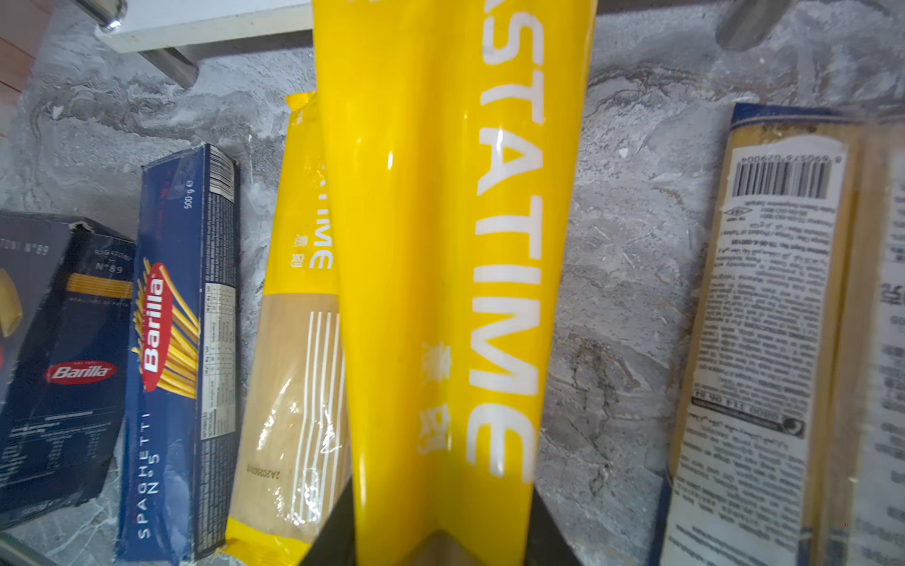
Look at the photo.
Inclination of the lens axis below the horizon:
74°
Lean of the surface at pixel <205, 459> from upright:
19°
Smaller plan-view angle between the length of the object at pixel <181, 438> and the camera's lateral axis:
80°
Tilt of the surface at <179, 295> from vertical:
68°
